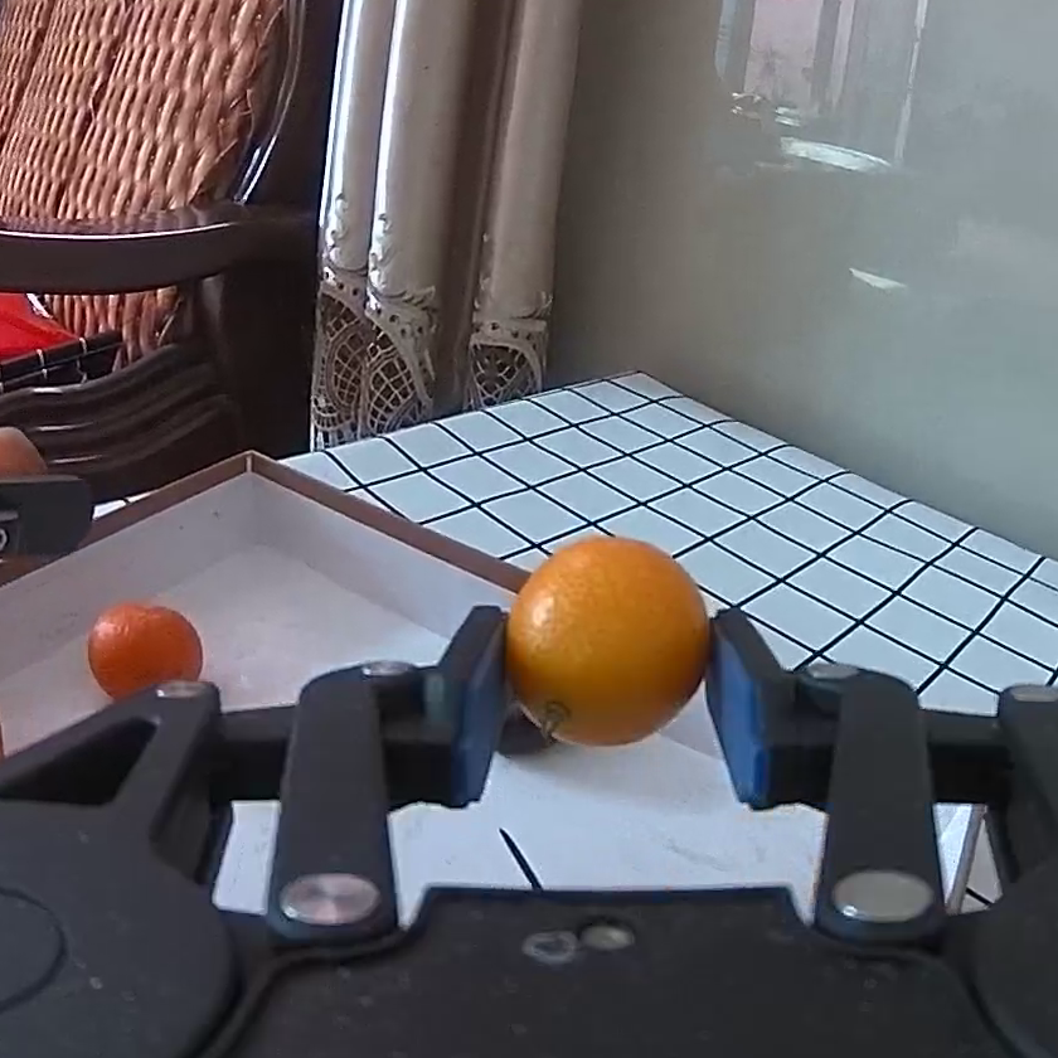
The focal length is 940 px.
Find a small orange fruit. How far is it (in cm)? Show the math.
Position in the image: (607, 630)
Edge pixels: (532, 715), (679, 567)
Apparent size = √((679 − 532)² + (715 − 567)²) = 209 px
True size ≈ 3.1 cm
Distance = focal length × true size ÷ apparent size = 940 × 3.1 ÷ 209 = 13.9 cm
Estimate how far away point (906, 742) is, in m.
0.081
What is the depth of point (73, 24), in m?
1.220
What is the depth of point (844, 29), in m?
0.579
